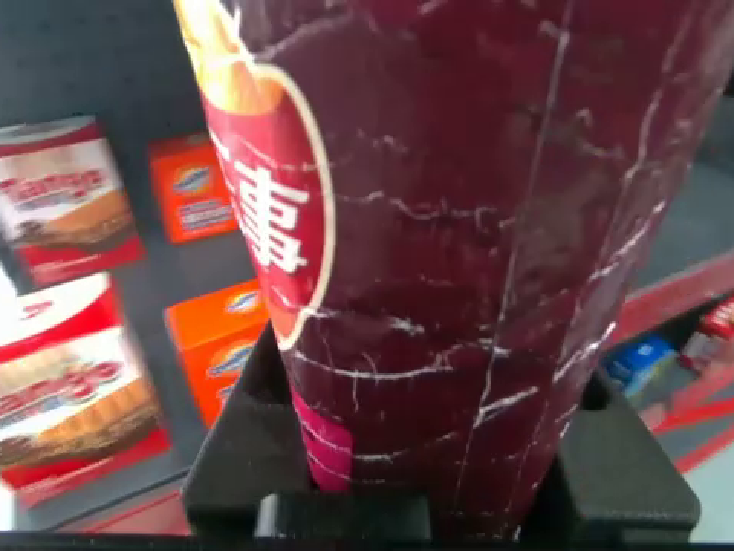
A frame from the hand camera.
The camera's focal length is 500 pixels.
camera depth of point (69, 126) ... 40 cm.
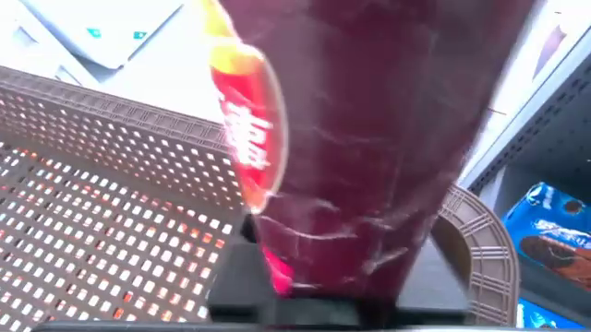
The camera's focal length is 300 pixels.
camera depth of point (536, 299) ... 37 cm.
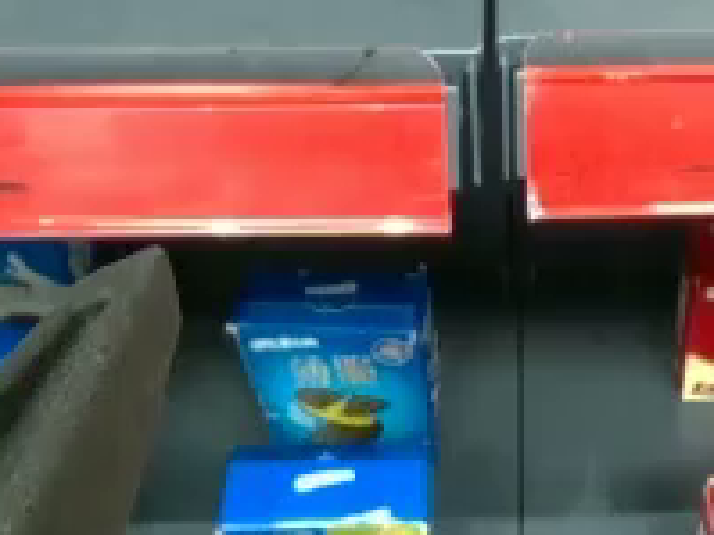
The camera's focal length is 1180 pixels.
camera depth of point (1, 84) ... 31 cm.
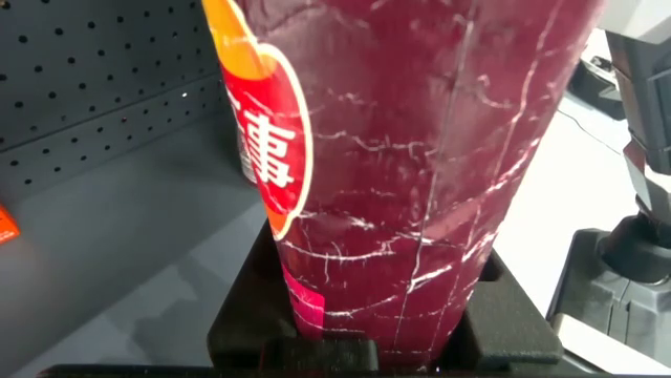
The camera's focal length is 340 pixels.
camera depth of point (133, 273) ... 28 cm.
